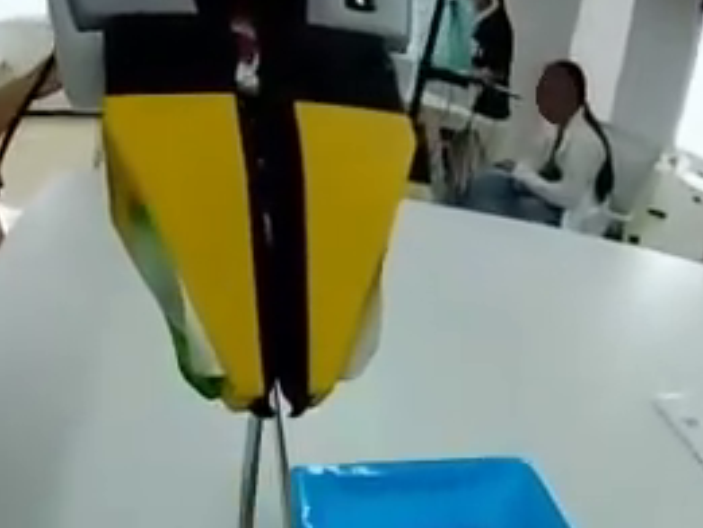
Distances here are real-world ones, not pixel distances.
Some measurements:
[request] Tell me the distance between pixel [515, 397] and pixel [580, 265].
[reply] Roughly 408 mm.
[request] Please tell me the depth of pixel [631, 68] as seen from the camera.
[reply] Roughly 3689 mm.
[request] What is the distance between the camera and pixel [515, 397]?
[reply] Roughly 405 mm.
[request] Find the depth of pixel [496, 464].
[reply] Roughly 251 mm.
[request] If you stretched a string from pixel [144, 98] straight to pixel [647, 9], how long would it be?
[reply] Roughly 4531 mm.
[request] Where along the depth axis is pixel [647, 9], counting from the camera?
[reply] Roughly 3516 mm.
